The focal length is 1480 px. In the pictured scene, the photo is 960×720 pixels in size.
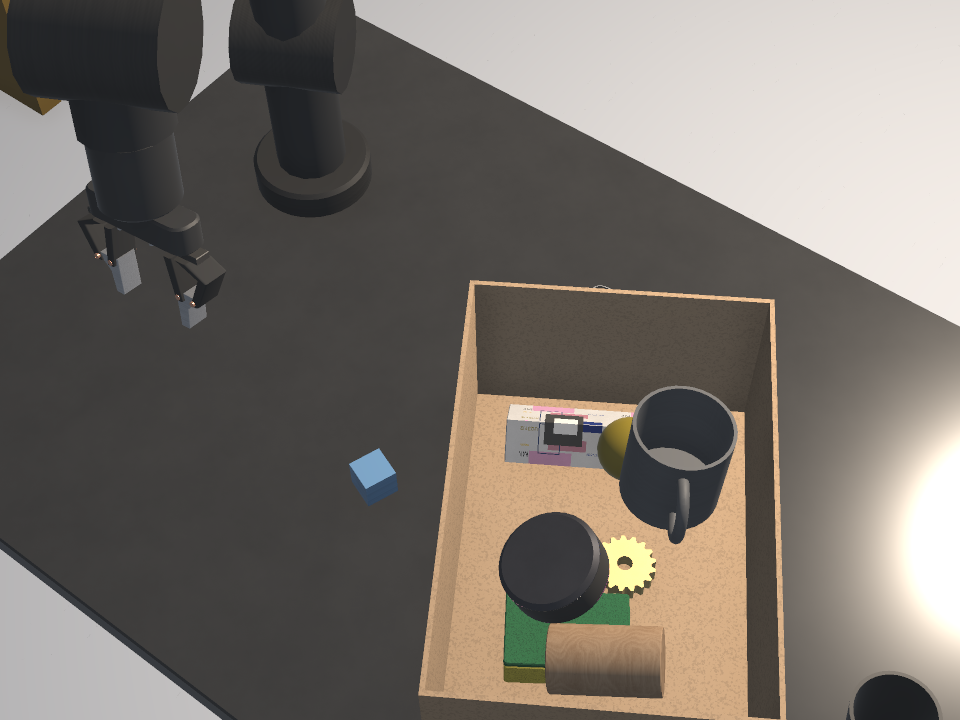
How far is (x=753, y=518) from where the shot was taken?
1268 mm

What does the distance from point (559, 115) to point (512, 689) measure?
146.5cm

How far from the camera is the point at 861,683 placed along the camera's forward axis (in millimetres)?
1123

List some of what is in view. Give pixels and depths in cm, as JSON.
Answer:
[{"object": "can", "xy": [554, 567], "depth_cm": 116.9}, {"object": "cylinder", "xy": [605, 660], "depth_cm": 114.4}]

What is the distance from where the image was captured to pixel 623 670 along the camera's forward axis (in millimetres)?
1141

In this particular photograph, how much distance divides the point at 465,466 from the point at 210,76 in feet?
4.85

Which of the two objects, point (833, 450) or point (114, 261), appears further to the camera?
point (833, 450)

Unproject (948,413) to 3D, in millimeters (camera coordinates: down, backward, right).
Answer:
(50, -1391, 440)

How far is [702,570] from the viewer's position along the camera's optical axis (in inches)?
51.02

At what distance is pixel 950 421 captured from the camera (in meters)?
1.39

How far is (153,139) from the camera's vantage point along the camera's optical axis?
39.91 inches

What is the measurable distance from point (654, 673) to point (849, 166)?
149.8 cm

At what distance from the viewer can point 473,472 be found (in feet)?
4.46

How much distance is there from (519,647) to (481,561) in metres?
0.11

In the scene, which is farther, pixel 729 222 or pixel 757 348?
pixel 729 222

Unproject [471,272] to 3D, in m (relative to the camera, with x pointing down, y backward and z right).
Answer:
(-0.089, -1.499, -0.009)

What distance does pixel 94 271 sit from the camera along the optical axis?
1.51m

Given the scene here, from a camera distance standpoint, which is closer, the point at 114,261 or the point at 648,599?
the point at 114,261
